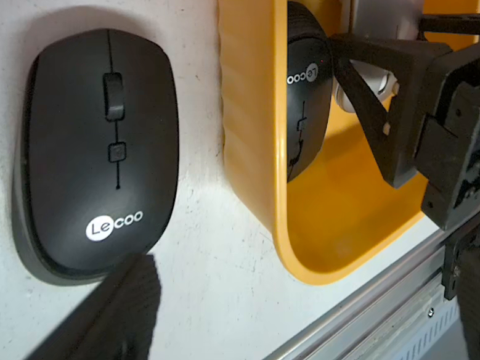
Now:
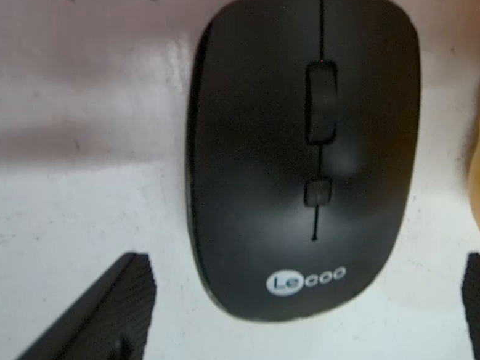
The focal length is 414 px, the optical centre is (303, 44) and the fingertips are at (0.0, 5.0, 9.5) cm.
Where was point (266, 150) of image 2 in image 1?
[80, 130]
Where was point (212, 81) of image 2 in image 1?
[41, 90]
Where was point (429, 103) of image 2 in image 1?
[186, 113]
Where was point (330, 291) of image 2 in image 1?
[133, 234]
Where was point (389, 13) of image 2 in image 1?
[152, 45]
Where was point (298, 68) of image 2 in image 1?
[97, 77]
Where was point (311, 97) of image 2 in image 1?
[107, 92]
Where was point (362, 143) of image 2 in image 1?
[142, 121]
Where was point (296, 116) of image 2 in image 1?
[98, 104]
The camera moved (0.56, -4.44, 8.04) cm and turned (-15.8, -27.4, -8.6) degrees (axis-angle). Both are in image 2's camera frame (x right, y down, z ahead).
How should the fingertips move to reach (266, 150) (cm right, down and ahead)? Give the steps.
Match in image 1: (80, 130)
Lens distortion: small
Corrected for the turn = (80, 130) rotated by (15.8, 27.4, 8.6) degrees = (297, -6)
Disparity in y = -6 - 150 = -156 px
Pixels from centre = -6 - 44 = -50 px
Depth = (focal length * move down - pixels from centre * move ahead) / disparity = (414 * (-4.44) - (-50) * 8.04) / (-156) = (-1838.16 - (-402)) / (-156) = -1436.16 / (-156) = 9.2 cm
Right of the camera ~ -0.8 cm
Down from the camera ~ 2.2 cm
Offset = (right, down, depth) - fingertips = (-0.8, 2.2, 9.2) - (0.0, 5.0, 9.5) = (-0.8, -2.8, -0.3) cm
Between the fingers? no
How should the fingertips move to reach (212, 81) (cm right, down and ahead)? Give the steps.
Match in image 1: (41, 90)
Lens distortion: small
Corrected for the turn = (41, 90) rotated by (15.8, 27.4, 8.6) degrees = (270, -46)
Disparity in y = -46 - 81 = -127 px
Pixels from centre = -46 - 44 = -90 px
Depth = (focal length * move down - pixels from centre * move ahead) / disparity = (414 * (-4.44) - (-90) * 8.04) / (-127) = (-1838.16 - (-723.6)) / (-127) = -1114.56 / (-127) = 8.8 cm
Right of the camera = (x - centre x) * depth / focal length = (212 - 303) * 8.8 / 414 = -1.9 cm
Down from the camera = (y - centre y) * depth / focal length = (81 - 44) * 8.8 / 414 = 0.8 cm
Offset = (right, down, depth) - fingertips = (-1.9, 0.8, 8.8) - (0.0, 5.0, 9.5) = (-1.9, -4.2, -0.7) cm
Between the fingers? no
